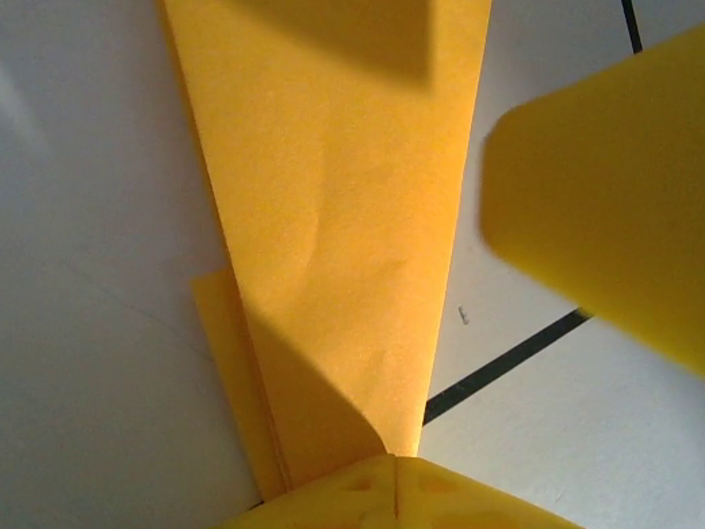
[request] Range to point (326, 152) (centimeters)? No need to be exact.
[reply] around 8 cm
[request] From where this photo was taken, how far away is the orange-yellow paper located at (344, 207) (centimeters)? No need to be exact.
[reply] around 8 cm
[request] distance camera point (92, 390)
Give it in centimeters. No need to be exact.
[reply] around 7 cm
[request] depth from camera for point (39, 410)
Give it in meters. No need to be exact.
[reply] around 0.07 m
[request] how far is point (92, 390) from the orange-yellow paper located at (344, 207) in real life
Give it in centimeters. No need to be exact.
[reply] around 4 cm
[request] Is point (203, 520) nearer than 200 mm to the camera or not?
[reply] yes
